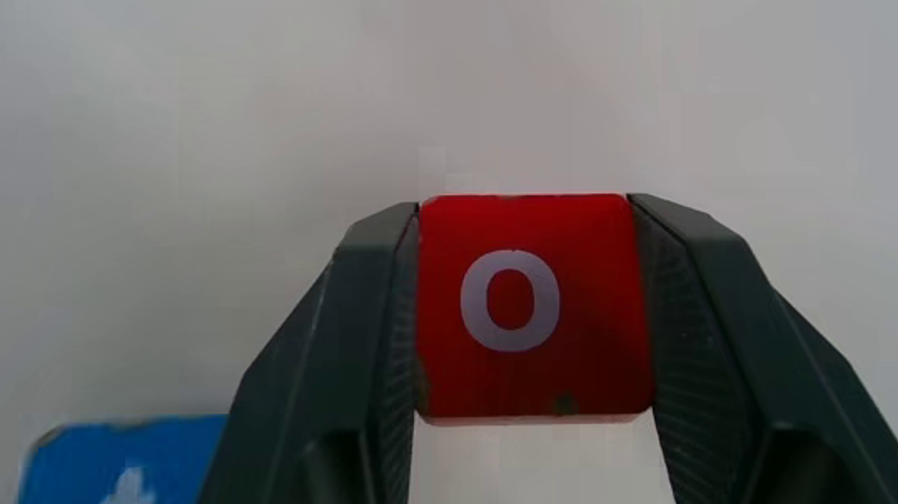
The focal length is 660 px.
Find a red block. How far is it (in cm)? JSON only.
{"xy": [529, 294], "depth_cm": 9.4}
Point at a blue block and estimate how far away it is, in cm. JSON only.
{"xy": [107, 498], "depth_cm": 10.3}
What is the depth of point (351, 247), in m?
0.079
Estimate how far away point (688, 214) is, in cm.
9.0
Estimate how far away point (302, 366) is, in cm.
6.3
